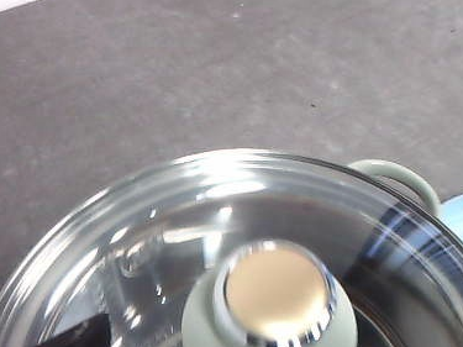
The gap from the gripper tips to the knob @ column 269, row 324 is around 0.073m.
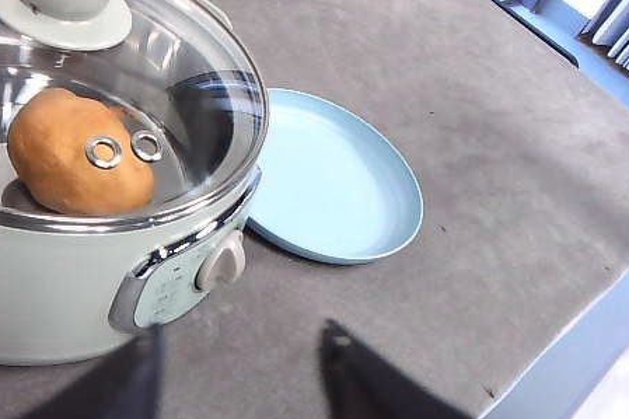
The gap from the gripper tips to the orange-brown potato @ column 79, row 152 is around 0.233m.
